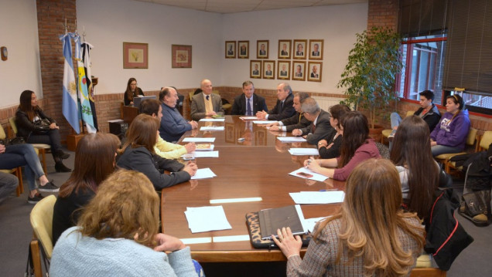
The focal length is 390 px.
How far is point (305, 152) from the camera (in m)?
3.760
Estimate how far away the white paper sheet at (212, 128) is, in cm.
503.1
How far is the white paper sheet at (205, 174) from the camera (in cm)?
297.9
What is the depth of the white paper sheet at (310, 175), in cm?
298.0
